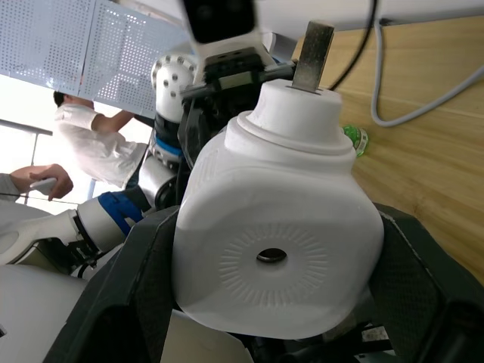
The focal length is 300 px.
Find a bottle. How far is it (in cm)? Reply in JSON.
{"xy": [358, 136], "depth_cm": 40.9}
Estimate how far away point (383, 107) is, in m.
0.403
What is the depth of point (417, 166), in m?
0.335
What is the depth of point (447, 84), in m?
0.322
